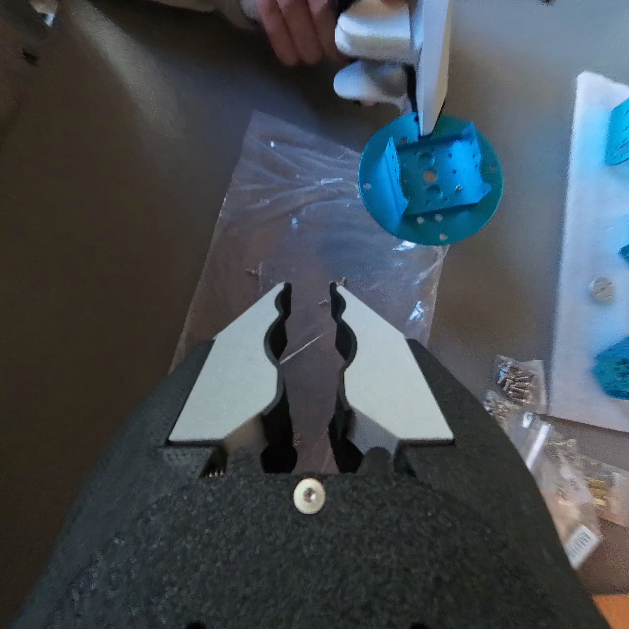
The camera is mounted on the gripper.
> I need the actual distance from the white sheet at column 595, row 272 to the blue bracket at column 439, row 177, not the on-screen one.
7.5 inches
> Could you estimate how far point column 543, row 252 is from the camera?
8.8 inches
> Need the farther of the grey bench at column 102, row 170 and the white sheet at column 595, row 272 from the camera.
The white sheet
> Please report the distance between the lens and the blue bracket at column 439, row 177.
5.8 inches
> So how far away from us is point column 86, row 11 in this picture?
7.9 inches
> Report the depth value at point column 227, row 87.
8.2 inches
